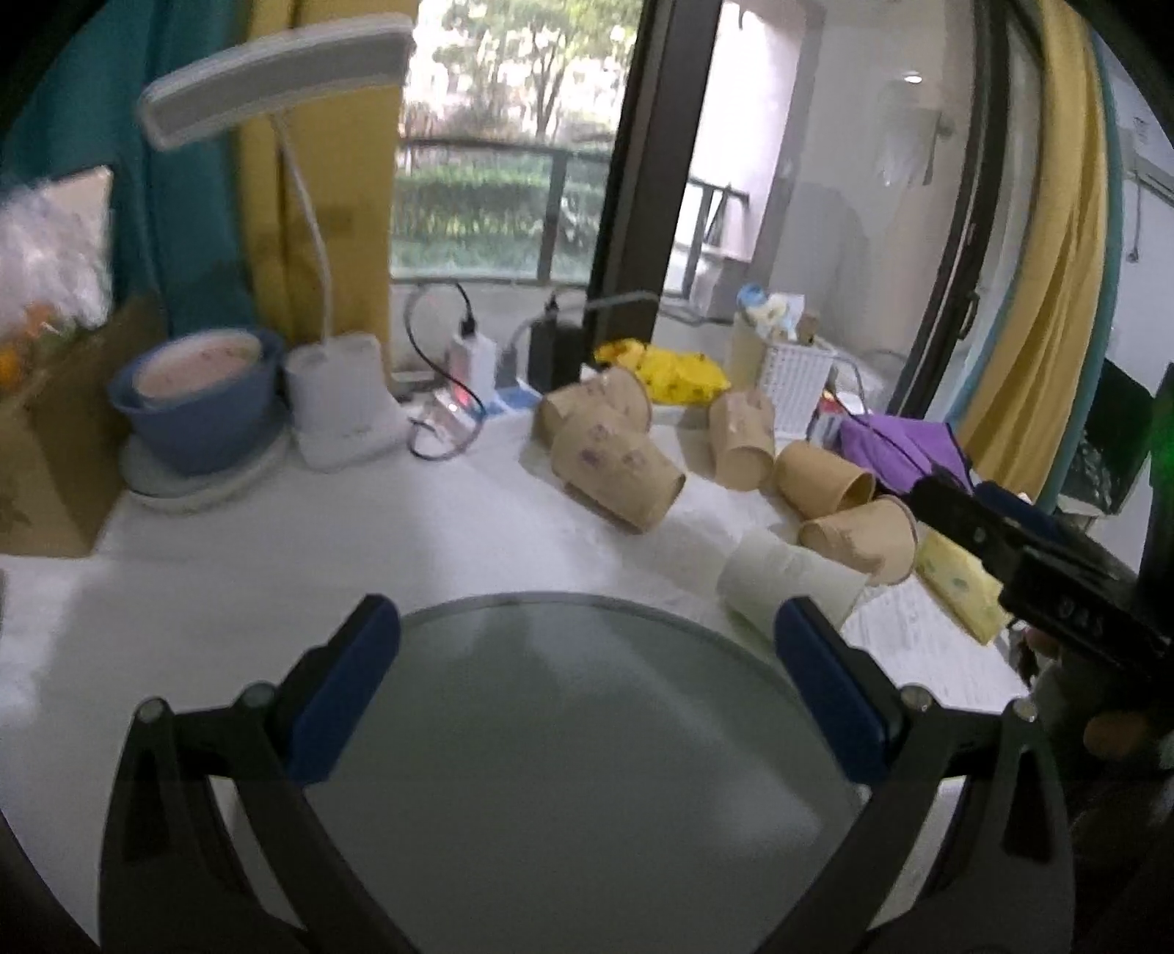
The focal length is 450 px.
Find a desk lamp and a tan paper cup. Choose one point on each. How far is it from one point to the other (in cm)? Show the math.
Desk lamp: at (348, 419), depth: about 35.1 cm
Tan paper cup: at (605, 459), depth: about 31.4 cm
Offset in the image plane: about 22.2 cm
Depth offset = 35.1 - 31.4 = 3.7 cm
Total distance = sqrt(offset in the image plane^2 + depth offset^2) = sqrt(22.2^2 + 3.7^2) = 22.5 cm
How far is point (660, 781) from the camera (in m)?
0.178
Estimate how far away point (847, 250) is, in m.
0.619
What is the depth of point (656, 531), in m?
0.334
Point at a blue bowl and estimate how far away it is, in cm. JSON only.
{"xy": [205, 432], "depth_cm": 23.8}
